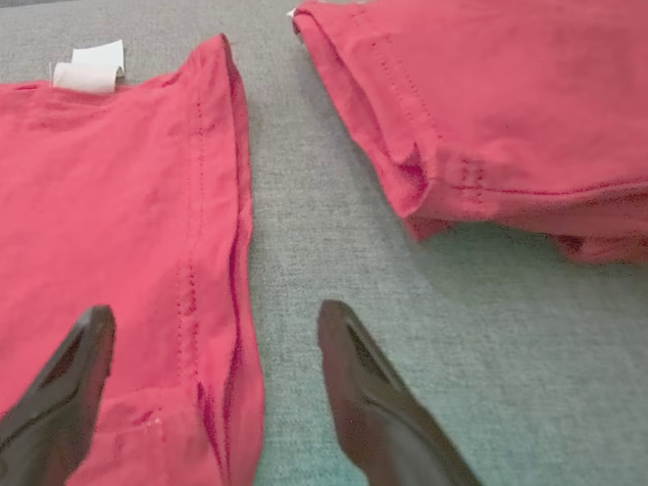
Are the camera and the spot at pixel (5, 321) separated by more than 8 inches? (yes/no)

no

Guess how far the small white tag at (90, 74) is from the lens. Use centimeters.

approximately 20.1 centimeters

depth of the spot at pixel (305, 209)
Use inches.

approximately 6.9 inches

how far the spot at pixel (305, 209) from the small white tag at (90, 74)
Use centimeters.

approximately 11.2 centimeters

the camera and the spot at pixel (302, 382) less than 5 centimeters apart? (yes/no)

no

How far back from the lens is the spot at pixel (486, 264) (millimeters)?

approximately 170 millimeters

